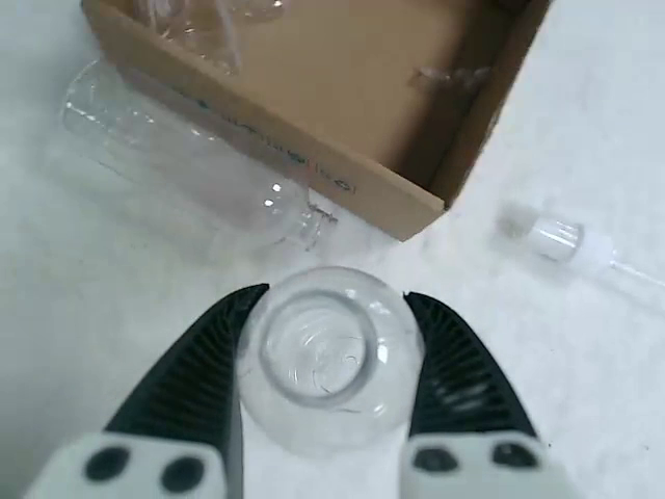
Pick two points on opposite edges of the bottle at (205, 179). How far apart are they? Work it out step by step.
Physical size ≈ 13.6 cm
Opposite edges: (67, 95), (313, 246)
Size in pixels = √((313 - 67)² + (246 - 95)²) = 289 px
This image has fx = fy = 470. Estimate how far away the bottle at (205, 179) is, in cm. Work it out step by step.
Distance from the camera = focal length · physical size / size in pixels = 470 · 13.6 / 289 = 22.1 cm
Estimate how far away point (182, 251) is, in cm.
21.1
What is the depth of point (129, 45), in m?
0.186
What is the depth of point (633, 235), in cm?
25.2
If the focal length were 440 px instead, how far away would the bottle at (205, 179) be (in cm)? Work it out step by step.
Distance from the camera = focal length · physical size / size in pixels = 440 · 13.6 / 289 = 20.7 cm
